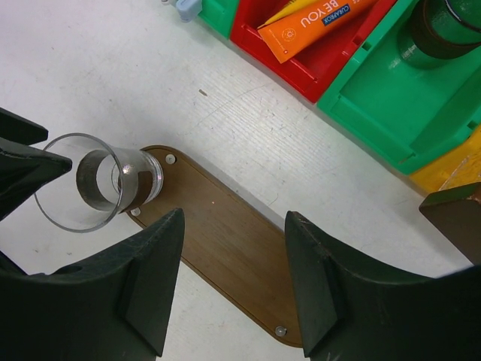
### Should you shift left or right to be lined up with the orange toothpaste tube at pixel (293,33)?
Relative to my fingers, the orange toothpaste tube at pixel (293,33) is on my right.

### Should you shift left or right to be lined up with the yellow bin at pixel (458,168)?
Relative to my fingers, the yellow bin at pixel (458,168) is on my right.

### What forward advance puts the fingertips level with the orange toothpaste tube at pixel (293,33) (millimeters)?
To be level with the orange toothpaste tube at pixel (293,33), the gripper must still advance 226 millimeters.

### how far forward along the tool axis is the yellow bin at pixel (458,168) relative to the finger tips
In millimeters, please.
In the pointing direction, the distance still to close between the jaws and the yellow bin at pixel (458,168) is 98 millimeters.

